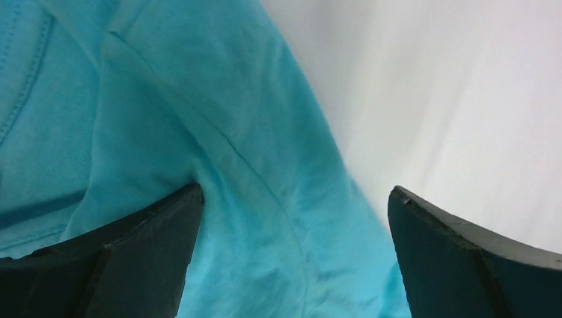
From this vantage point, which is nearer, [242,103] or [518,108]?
[242,103]

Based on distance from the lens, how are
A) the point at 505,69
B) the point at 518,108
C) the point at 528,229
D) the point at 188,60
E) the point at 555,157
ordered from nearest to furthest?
1. the point at 188,60
2. the point at 505,69
3. the point at 518,108
4. the point at 555,157
5. the point at 528,229

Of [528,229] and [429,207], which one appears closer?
[429,207]

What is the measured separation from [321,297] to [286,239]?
0.060 m

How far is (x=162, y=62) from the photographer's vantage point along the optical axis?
0.388ft

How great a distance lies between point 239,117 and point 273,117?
17 millimetres

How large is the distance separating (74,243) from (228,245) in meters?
0.082

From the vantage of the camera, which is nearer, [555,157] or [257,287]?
[257,287]

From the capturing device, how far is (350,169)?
0.626 feet

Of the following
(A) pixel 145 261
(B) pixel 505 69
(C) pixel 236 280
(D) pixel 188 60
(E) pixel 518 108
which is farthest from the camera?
(E) pixel 518 108

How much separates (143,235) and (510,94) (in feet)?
0.871

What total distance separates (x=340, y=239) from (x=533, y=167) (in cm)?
23.2

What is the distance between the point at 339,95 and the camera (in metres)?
0.168

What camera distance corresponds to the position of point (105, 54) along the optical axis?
0.112 metres

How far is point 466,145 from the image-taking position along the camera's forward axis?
0.235 m

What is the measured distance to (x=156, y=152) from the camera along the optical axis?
130mm

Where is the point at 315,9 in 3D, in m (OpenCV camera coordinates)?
(0.016, -0.068, 0.144)

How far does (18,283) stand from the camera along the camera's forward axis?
5.4cm

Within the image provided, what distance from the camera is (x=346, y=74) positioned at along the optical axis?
6.49 inches

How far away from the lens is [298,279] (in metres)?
0.187

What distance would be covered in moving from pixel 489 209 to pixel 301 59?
0.245 metres

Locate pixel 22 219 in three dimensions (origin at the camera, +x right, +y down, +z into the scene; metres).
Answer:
(-0.095, 0.022, 0.121)

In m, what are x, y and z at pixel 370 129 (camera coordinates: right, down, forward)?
(0.052, -0.017, 0.187)
